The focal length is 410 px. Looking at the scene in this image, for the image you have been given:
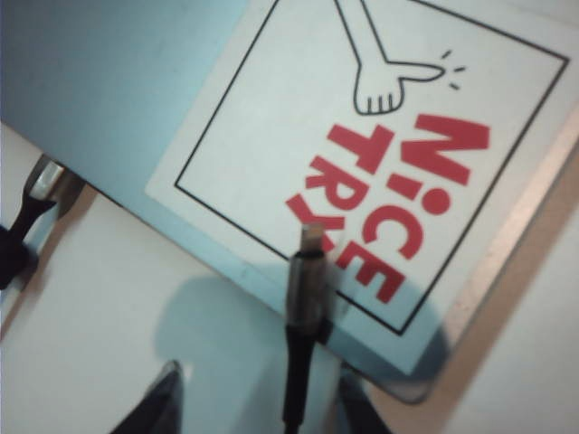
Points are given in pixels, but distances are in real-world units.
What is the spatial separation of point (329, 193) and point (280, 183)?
14mm

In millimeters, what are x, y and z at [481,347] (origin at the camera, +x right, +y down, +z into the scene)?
(49, 35, 111)

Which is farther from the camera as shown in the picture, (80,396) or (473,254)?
(80,396)

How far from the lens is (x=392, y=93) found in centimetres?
10.7

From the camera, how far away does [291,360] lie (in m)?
0.103

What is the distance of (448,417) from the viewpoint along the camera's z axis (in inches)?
4.37

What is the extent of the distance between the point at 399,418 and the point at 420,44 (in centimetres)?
10.1

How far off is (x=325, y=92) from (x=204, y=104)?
3.7 centimetres

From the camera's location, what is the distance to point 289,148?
0.374ft

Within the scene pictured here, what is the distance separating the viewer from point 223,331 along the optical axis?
13.4 cm

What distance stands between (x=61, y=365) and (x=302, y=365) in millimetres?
103

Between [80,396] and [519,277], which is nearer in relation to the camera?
[519,277]

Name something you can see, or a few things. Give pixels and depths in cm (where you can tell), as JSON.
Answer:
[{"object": "sticker", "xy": [379, 154], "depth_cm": 10.6}, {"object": "charging cable", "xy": [307, 297]}]

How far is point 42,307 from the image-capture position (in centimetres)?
15.9

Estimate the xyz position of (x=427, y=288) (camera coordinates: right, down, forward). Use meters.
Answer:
(0.031, 0.017, 0.099)

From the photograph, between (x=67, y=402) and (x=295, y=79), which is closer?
(x=295, y=79)

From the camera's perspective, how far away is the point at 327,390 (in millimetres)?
122

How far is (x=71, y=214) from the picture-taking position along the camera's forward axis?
160 mm
